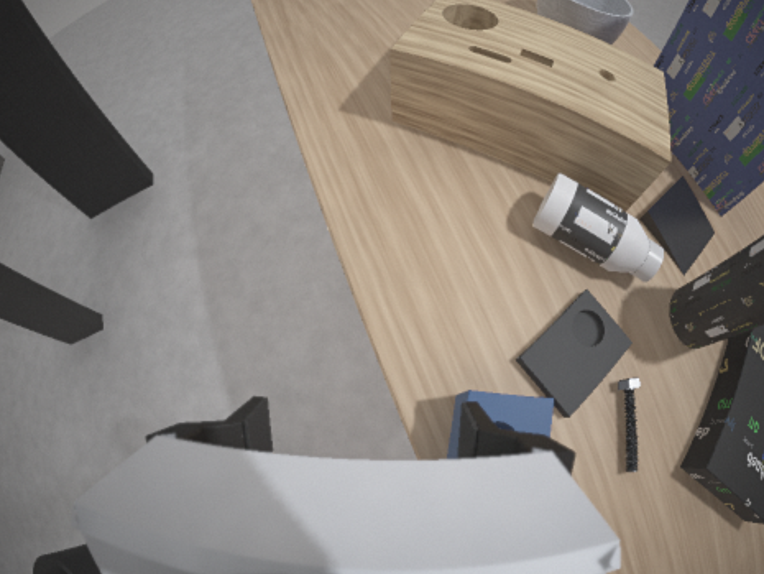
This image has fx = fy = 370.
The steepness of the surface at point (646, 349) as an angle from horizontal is 0 degrees.
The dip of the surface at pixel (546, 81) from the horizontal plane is 0 degrees.
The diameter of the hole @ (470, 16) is 4.8cm.
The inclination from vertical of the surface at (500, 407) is 90 degrees.
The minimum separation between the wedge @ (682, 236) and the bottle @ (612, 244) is 3.4cm.
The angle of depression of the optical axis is 70 degrees.
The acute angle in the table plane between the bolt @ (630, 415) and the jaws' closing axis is 90 degrees.
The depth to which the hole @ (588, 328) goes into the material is 0.6cm.
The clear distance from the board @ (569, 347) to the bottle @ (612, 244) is 2.1cm.
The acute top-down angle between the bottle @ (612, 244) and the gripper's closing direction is 31 degrees.
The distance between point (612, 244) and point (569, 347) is 7.6cm.
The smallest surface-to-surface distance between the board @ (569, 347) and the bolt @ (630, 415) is 1.0cm.
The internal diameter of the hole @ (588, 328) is 2.7cm.
